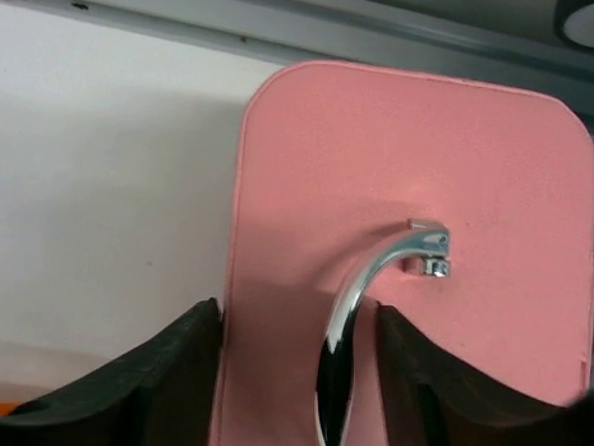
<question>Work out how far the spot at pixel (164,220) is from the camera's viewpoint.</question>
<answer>29.1 centimetres.</answer>
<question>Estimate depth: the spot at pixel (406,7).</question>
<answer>32.6 centimetres.</answer>
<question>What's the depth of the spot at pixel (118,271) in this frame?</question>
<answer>28.8 centimetres.</answer>
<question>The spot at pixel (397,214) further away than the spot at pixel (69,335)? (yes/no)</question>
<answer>No.</answer>
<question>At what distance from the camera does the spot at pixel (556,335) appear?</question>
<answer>15.4 centimetres.</answer>
